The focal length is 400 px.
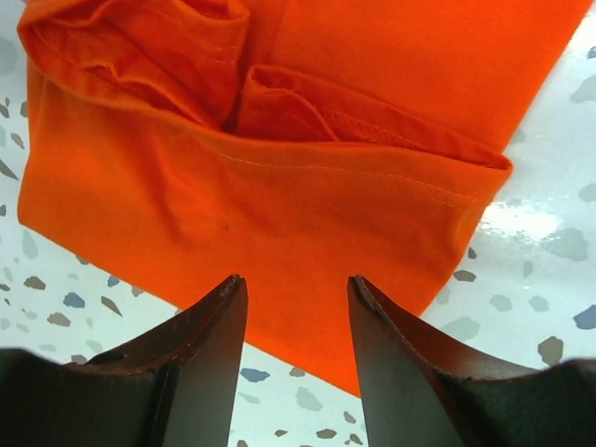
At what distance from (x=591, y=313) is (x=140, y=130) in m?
0.230

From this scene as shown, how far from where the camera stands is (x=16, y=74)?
220 mm

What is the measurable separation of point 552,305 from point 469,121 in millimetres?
98

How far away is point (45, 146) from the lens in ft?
0.686

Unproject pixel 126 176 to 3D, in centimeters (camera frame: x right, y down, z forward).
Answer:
(-8.6, -2.3, 20.2)

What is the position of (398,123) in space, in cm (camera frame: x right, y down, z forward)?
(4.2, -4.2, 16.8)

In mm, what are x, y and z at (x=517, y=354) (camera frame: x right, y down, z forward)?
(112, 67, 200)

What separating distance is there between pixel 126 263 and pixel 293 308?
0.312 ft

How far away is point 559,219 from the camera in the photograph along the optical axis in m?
0.172

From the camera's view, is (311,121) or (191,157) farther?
(191,157)

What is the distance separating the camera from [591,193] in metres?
0.165

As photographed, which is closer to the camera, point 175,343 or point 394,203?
point 175,343

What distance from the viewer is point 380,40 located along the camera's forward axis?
160 mm

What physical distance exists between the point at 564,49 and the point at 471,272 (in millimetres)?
99

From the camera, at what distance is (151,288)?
0.220 m

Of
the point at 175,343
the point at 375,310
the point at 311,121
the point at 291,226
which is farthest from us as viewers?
the point at 291,226

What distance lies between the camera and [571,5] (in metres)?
0.142

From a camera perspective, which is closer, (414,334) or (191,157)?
(414,334)

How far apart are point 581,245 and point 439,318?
0.235 ft

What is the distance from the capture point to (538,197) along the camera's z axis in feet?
0.562

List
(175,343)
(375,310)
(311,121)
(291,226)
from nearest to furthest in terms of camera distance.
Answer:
(175,343), (375,310), (311,121), (291,226)

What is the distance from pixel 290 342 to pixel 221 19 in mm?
160

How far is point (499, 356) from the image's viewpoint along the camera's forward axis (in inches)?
7.99
